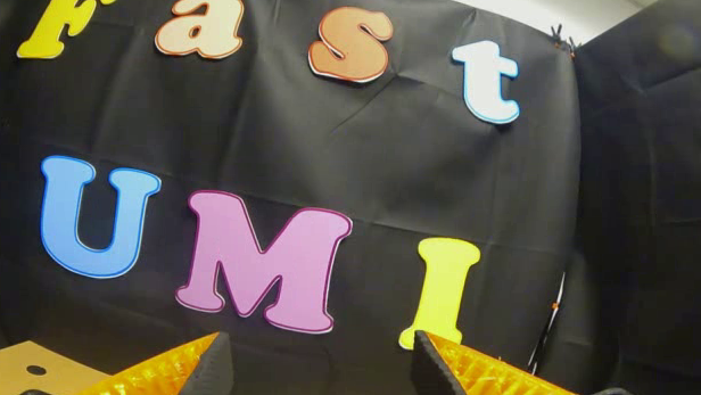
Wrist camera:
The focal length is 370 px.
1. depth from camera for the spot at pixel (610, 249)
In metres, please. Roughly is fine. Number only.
0.80
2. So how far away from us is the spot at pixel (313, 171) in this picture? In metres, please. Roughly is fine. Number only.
0.82
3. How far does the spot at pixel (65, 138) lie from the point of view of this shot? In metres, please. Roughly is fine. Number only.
0.72
